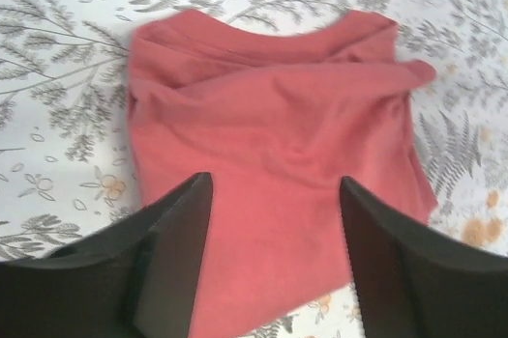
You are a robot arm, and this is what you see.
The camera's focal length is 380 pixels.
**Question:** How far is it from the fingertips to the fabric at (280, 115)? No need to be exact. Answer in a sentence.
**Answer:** The straight-line distance between the gripper tips and the fabric at (280, 115) is 0.13 meters.

